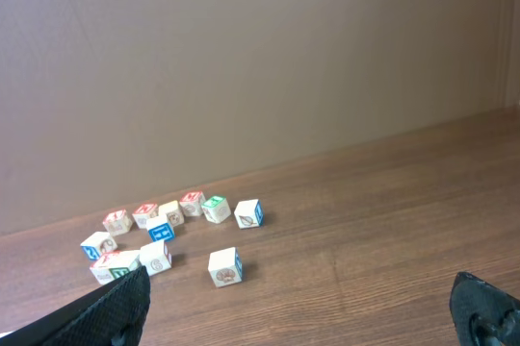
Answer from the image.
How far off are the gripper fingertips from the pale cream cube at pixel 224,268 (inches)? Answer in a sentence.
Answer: I estimate 10.9 inches.
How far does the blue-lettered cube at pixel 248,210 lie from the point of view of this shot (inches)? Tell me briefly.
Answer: 17.5 inches from the camera.
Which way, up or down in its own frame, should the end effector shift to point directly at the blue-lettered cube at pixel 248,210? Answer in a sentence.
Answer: It's down in the gripper's frame.
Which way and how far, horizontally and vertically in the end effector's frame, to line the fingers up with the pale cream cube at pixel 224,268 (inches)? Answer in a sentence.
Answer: Move the gripper 3.4 inches left and 6.7 inches down.
